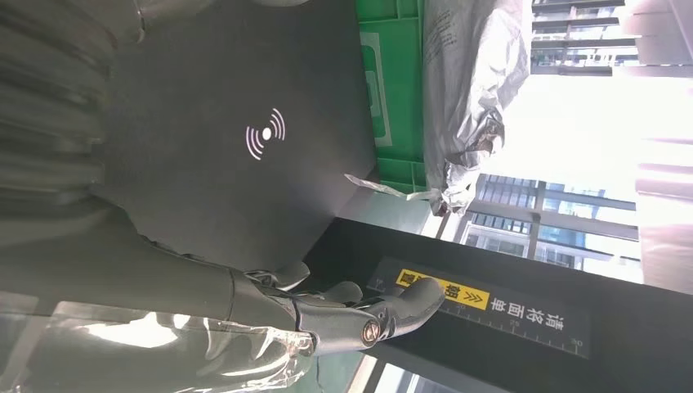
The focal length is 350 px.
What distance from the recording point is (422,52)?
1.352 feet

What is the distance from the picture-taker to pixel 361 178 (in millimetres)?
505
